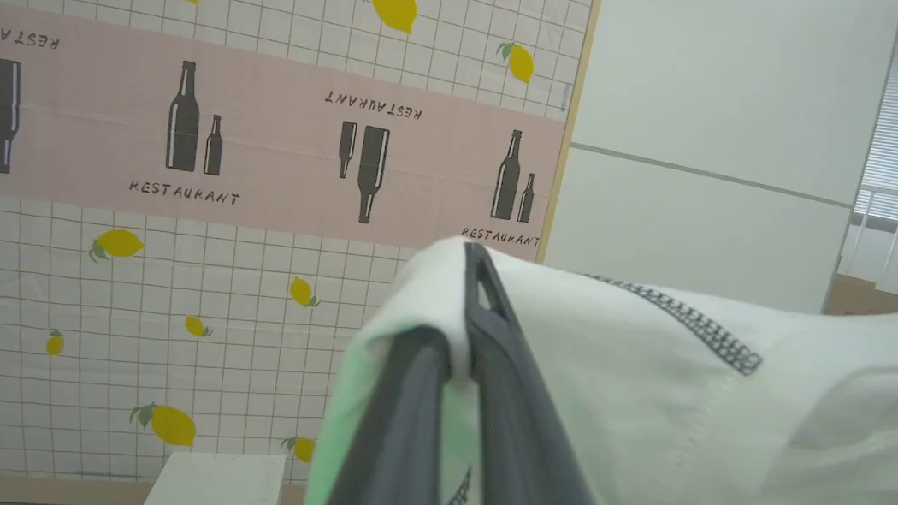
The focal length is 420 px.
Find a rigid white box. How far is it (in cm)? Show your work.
Pixel: (209, 500)
Edges: (145, 500), (280, 500)
Span in the image = 280 − 145 = 135 px
Actual span ≈ 22.4 cm
Distance = focal length × actual span ÷ span in the image = 420 × 22.4 ÷ 135 = 69.7 cm
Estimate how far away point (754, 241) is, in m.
1.24
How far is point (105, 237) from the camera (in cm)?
70.0
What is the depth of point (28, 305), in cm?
69.4
